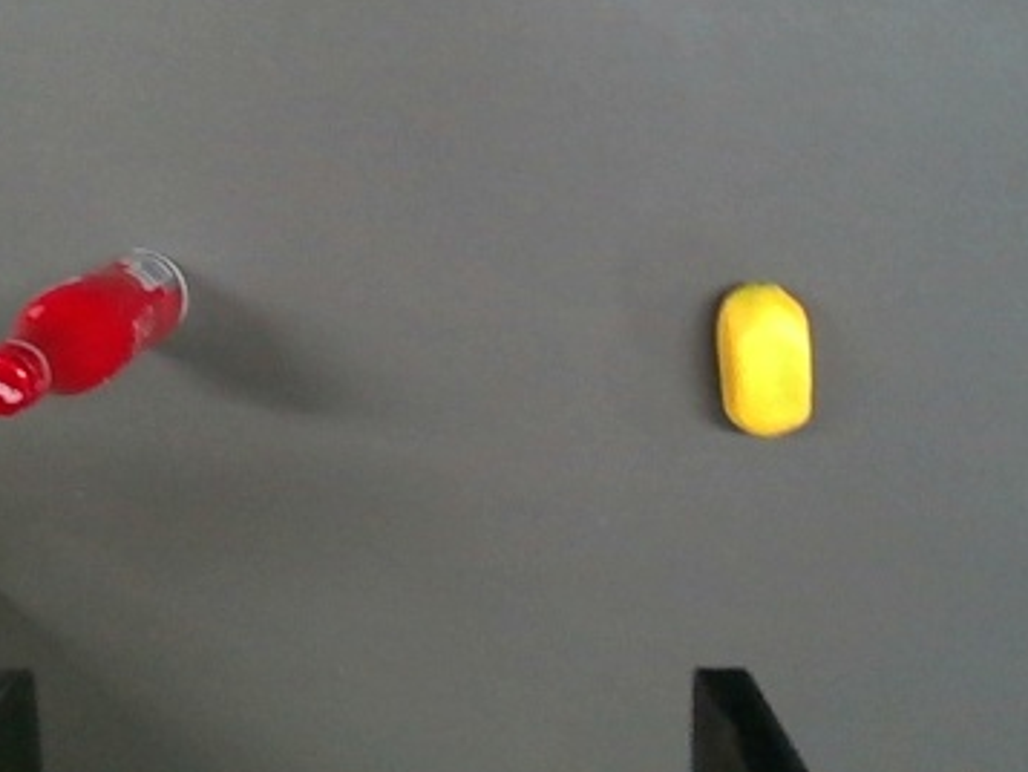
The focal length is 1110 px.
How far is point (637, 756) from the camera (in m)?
0.667
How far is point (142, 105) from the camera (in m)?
0.603
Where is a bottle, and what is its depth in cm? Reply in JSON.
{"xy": [73, 338], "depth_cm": 49.3}
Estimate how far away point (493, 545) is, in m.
0.644
